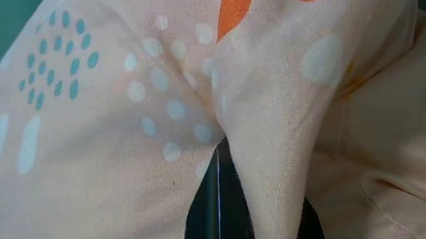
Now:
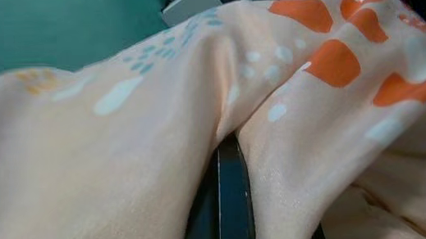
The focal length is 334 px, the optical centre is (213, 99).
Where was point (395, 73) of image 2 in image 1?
moved
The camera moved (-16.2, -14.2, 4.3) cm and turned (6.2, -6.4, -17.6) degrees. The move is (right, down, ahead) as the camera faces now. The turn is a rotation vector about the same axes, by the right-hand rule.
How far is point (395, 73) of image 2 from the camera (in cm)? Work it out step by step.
In image 1: it moved, so can't triangulate
Estimated depth ≈ 10.4 cm
